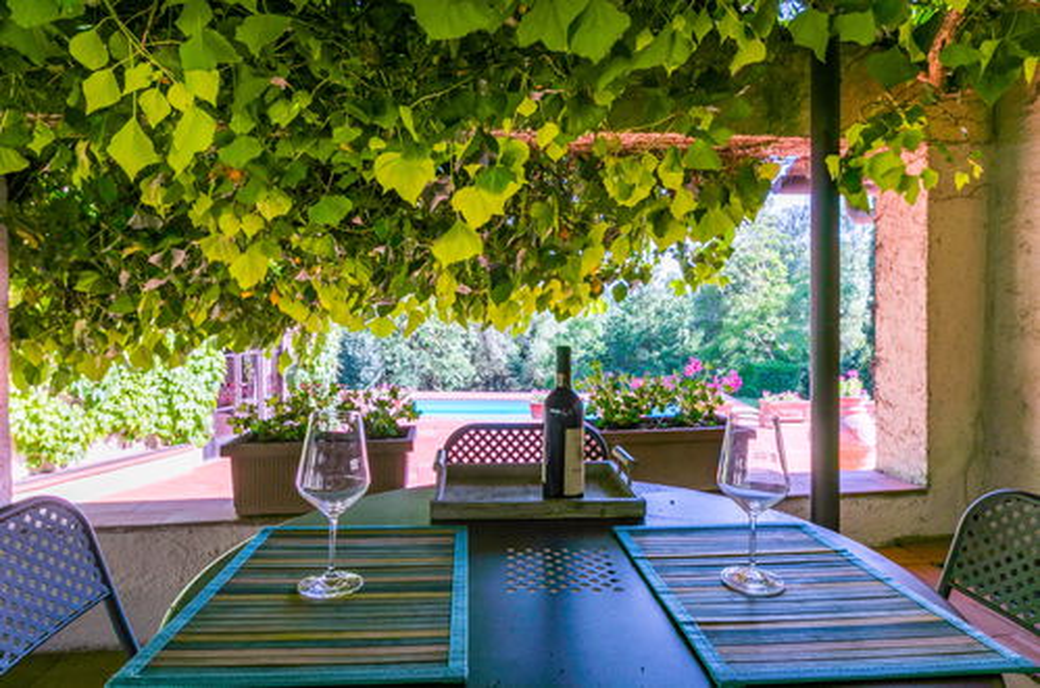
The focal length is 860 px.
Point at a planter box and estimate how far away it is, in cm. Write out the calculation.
Pixel: (280, 472)
Edges: (232, 480), (407, 461)
Span in the image = sqrt((407 - 232)**2 + (480 - 461)**2) = 176 px
True span ~ 53.2 cm
Depth = focal length * true span / span in the image = 860 * 53.2 / 176 = 260.0 cm
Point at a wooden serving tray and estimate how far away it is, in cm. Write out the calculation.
Pixel: (528, 495)
Edges: (436, 493), (645, 501)
Span in the image = sqrt((645 - 436)**2 + (501 - 493)**2) = 209 px
True span ~ 40.9 cm
Depth = focal length * true span / span in the image = 860 * 40.9 / 209 = 168.3 cm
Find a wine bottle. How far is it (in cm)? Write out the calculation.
Pixel: (563, 434)
Edges: (563, 347), (563, 495)
Span in the image = 495 - 347 = 148 px
True span ~ 27.9 cm
Depth = focal length * true span / span in the image = 860 * 27.9 / 148 = 162.1 cm
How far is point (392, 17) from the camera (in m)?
1.73
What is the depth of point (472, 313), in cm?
264.5
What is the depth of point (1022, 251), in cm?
276.5
